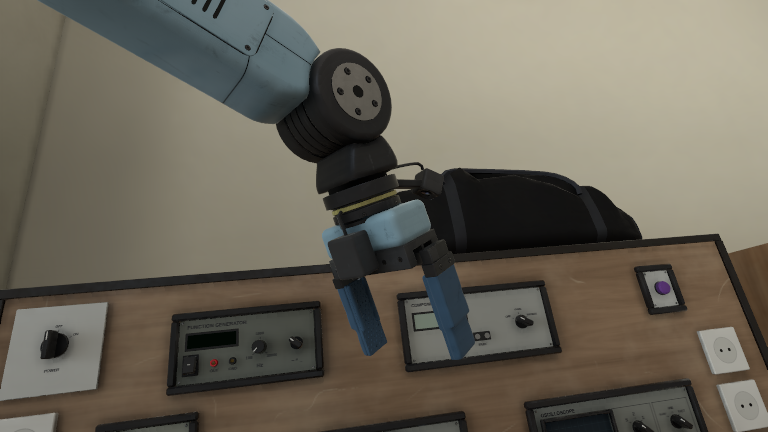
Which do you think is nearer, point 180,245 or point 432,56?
point 180,245

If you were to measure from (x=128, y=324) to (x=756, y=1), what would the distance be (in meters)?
3.062

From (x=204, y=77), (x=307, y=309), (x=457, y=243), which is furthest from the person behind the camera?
(x=457, y=243)

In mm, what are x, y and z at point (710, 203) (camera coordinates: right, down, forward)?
(1302, -50, 1527)

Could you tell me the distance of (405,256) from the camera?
1.003 ft

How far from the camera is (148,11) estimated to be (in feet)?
0.775

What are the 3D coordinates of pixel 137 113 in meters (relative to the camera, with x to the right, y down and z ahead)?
(-0.867, -0.361, 1.347)

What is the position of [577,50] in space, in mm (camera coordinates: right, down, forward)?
(873, -747, 1728)

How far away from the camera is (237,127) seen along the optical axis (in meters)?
1.377

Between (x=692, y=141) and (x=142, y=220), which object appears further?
(x=692, y=141)

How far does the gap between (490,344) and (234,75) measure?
64.4 cm

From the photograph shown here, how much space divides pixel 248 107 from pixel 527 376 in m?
0.680

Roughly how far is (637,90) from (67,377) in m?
2.113

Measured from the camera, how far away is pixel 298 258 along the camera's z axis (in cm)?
124.2

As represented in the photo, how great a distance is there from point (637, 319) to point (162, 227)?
1313 millimetres

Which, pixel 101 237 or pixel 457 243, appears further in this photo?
pixel 101 237

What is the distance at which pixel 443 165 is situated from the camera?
1.431 metres

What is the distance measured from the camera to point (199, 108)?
4.542ft

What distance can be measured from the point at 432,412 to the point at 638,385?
0.404m

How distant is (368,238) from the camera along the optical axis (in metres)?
0.322

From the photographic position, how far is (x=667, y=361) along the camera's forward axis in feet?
2.501

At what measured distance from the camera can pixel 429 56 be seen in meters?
1.606

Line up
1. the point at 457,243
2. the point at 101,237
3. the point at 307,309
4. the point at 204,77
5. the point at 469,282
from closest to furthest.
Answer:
the point at 204,77, the point at 307,309, the point at 469,282, the point at 457,243, the point at 101,237
